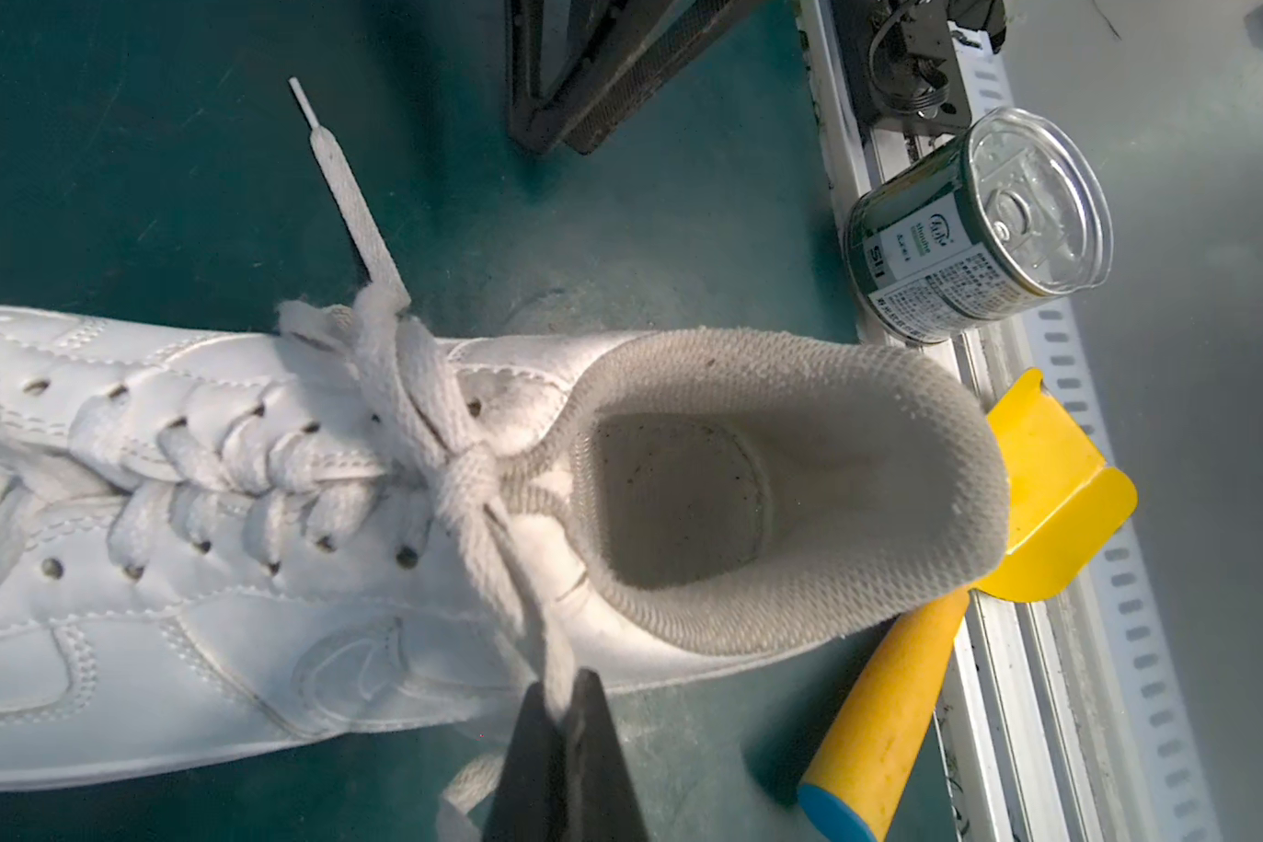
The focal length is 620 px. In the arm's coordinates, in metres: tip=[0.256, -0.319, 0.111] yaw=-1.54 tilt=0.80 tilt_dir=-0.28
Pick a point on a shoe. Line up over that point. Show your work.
Shoe: pixel (66, 548)
Where the gripper would land: (523, 680)
Error right in the image ~ -0.077 m
Error up in the image ~ 0.021 m
Image right, in the arm's axes = (cos(yaw), sin(yaw)) = (cos(-1.54), sin(-1.54)) = (0.031, -1.000)
Image up, in the arm's axes = (-sin(yaw), cos(yaw)) = (1.000, 0.031)
Move = error right * image right + error up * image up = -0.077 * (0.031, -1.000) + 0.021 * (1.000, 0.031) = (0.019, 0.078) m
Target = tip + move = (0.256, -0.319) + (0.019, 0.078) = (0.275, -0.241) m
Distance to move = sqrt(0.019**2 + 0.078**2) = 0.080 m
Already lined up (within 0.02 m)? 0.080 >= 0.02, so no
